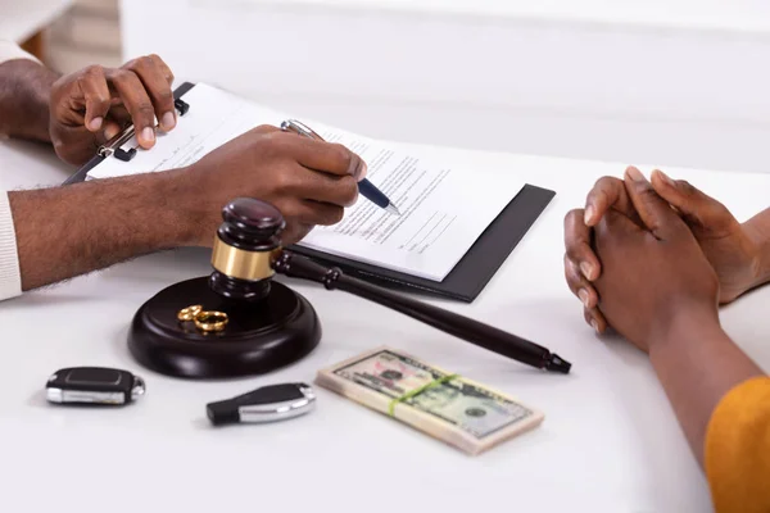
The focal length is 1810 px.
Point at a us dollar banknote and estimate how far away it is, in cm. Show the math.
Position in the image: (431, 399)
Edges: (321, 371), (537, 425)
Span in the image = √((537 − 321)² + (425 − 371)²) = 223 px
Physical span ≈ 14.3 cm
Distance from the camera = focal length × physical span ÷ span in the image = 1810 × 14.3 ÷ 223 = 116.1 cm
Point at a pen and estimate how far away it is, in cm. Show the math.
Position in the image: (362, 185)
Edges: (288, 119), (399, 214)
Span in the image = √((399 − 288)² + (214 − 119)²) = 146 px
Physical span ≈ 11.2 cm
Distance from the camera = focal length × physical span ÷ span in the image = 1810 × 11.2 ÷ 146 = 138.8 cm
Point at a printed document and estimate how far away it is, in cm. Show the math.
Position in the image: (362, 226)
Edges: (131, 141), (485, 226)
Span in the image = √((485 − 131)² + (226 − 141)²) = 364 px
Physical span ≈ 29.0 cm
Distance from the camera = focal length × physical span ÷ span in the image = 1810 × 29.0 ÷ 364 = 144.2 cm
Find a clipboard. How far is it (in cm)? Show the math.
Position in the image: (406, 282)
Edges: (86, 163), (502, 259)
Span in the image = √((502 − 86)² + (259 − 163)²) = 427 px
Physical span ≈ 32.6 cm
Distance from the camera = focal length × physical span ÷ span in the image = 1810 × 32.6 ÷ 427 = 138.2 cm
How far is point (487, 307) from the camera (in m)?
1.320
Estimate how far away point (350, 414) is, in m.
1.163
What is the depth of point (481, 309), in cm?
131.6
